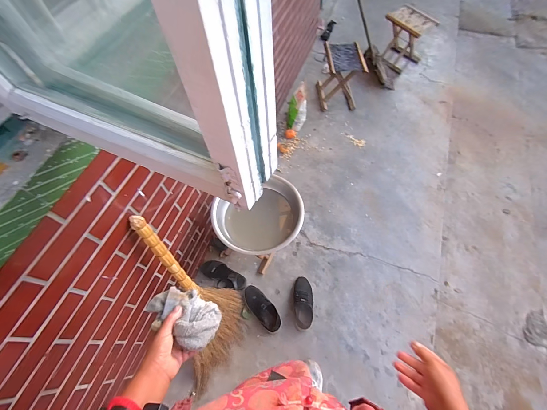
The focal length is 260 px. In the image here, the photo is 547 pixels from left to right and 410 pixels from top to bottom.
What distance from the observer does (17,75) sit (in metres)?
0.461

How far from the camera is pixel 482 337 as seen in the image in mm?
1390

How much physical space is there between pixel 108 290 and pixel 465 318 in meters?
1.725

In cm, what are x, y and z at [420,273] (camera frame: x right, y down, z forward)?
(79.2, 37.3, 140.8)

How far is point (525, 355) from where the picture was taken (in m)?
1.362

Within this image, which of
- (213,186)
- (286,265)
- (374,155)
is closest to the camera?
(213,186)

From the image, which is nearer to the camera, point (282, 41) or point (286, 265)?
point (286, 265)

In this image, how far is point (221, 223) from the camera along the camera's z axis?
3.740 ft

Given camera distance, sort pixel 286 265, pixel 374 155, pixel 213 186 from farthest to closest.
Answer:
pixel 374 155 > pixel 286 265 > pixel 213 186

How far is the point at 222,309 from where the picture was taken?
1.214 m

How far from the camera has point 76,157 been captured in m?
0.554

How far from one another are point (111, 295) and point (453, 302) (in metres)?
1.692

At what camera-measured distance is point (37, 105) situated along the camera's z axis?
1.462 ft

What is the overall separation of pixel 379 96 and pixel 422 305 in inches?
63.45

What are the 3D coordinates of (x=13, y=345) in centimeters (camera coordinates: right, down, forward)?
(-56.1, 30.4, 56.4)

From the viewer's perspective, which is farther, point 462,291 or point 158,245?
point 462,291

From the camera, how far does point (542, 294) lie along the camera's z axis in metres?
1.562

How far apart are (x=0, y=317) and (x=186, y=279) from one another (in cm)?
51.3

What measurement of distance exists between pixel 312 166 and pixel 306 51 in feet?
3.930

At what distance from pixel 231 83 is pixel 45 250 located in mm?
609

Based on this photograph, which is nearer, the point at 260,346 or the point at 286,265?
the point at 260,346

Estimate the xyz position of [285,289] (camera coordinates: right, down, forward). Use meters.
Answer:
(0.064, 0.443, 1.372)

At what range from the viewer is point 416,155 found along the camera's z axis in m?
1.824
